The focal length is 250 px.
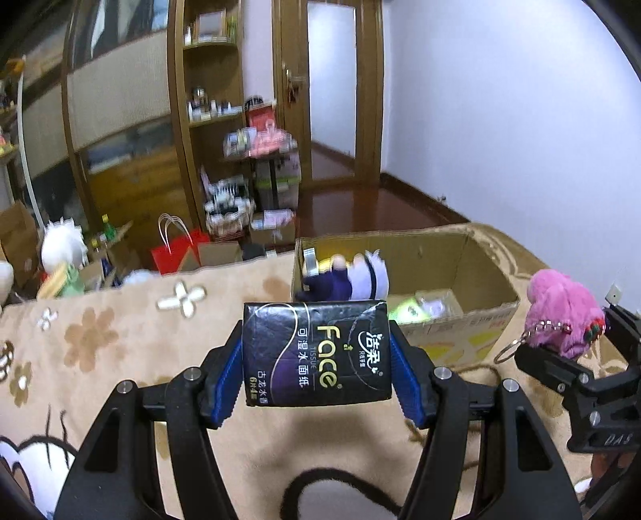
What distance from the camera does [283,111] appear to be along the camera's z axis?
1549 millimetres

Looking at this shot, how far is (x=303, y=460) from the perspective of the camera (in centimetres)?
18.5

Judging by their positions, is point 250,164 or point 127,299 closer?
point 127,299

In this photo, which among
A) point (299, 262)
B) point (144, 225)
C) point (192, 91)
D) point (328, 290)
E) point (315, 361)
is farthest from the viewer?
point (144, 225)

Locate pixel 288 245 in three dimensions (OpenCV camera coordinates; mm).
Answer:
(-149, -84, 1290)

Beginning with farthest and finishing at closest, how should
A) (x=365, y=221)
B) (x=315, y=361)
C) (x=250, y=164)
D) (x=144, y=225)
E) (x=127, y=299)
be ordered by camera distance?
(x=365, y=221) → (x=250, y=164) → (x=144, y=225) → (x=127, y=299) → (x=315, y=361)

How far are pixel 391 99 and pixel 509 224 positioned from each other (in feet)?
4.57

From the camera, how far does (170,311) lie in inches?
14.00

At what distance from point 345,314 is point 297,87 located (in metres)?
1.90

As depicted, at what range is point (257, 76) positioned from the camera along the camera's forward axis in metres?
1.33

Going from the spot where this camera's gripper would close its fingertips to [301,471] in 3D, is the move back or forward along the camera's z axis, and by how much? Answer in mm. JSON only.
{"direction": "forward", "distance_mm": 44}

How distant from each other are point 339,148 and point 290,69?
0.79 metres

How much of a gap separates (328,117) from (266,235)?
1187mm

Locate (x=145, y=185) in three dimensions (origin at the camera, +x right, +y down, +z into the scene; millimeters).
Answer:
(-939, -420, 1069)

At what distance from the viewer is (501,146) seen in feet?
3.08

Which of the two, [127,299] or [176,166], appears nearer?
[127,299]

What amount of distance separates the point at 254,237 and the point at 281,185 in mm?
432

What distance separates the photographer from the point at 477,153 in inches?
43.97

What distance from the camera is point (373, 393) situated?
88 millimetres

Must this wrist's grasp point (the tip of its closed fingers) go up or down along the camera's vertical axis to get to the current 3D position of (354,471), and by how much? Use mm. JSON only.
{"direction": "down", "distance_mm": 169}

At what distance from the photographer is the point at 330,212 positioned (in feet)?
5.47

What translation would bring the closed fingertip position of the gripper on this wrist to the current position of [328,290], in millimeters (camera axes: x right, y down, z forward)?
(12, -7, 101)

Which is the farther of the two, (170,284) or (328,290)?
(170,284)

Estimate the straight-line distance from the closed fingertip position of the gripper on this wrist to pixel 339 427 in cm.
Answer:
16.5

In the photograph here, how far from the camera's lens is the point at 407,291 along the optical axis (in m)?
0.36

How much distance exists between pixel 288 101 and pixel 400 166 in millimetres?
1038

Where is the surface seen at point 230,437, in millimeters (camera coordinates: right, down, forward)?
(-92, 187, 201)
